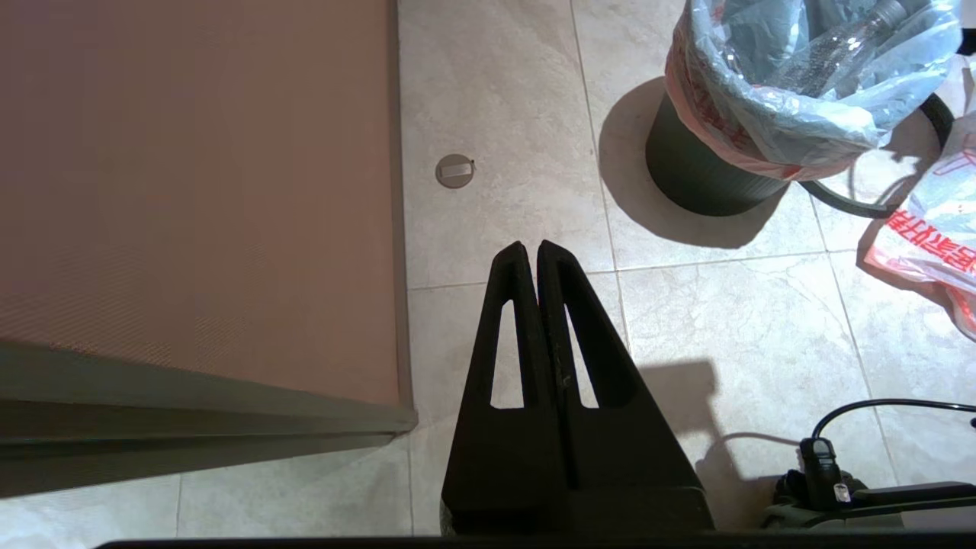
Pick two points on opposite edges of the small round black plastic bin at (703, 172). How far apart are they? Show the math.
Real size ~ 17.7 cm
Edge pixels: (650, 133), (752, 207)
Size in the image = sqrt((752 - 650)**2 + (207 - 133)**2) = 126 px
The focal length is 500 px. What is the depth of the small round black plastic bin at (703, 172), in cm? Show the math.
Depth = focal length * real size / size in the image = 500 * 17.7 / 126 = 70.2 cm
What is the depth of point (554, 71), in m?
0.85
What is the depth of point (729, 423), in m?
0.65
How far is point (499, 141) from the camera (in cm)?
79.9
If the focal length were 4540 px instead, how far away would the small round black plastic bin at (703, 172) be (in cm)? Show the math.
Depth = focal length * real size / size in the image = 4540 * 17.7 / 126 = 637.8 cm
